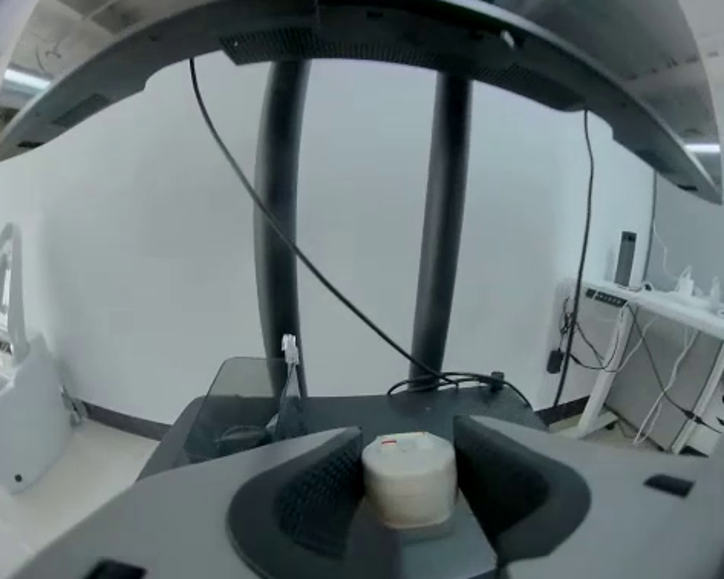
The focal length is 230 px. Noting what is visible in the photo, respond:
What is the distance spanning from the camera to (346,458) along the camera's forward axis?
7.4 cm

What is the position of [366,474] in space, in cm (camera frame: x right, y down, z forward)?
(-0.1, 7.1, 7.4)

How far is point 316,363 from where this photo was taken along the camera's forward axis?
739mm

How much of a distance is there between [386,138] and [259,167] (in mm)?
509

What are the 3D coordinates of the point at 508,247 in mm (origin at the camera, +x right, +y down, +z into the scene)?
(478, -148, 659)

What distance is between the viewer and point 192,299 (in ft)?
2.29

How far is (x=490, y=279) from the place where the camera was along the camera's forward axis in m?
0.68

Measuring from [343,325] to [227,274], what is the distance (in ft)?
1.29

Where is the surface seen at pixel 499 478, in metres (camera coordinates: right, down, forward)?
(0.041, 0.060, 0.051)

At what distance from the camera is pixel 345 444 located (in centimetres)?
7.4

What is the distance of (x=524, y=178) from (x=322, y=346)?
0.88 m

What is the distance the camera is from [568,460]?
34 mm

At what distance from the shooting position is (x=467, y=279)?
681 mm

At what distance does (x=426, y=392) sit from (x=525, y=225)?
0.68 metres

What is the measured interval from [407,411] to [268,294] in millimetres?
221

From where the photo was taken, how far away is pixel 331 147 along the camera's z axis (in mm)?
611

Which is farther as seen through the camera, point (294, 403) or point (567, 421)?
point (567, 421)

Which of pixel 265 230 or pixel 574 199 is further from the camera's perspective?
pixel 574 199

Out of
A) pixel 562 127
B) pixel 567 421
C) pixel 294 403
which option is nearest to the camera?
pixel 294 403

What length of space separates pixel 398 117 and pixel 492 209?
1.311 feet

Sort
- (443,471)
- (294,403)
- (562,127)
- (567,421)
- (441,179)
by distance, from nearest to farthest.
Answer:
(443,471) → (294,403) → (441,179) → (562,127) → (567,421)

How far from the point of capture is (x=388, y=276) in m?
0.68

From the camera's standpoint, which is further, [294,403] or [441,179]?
[441,179]
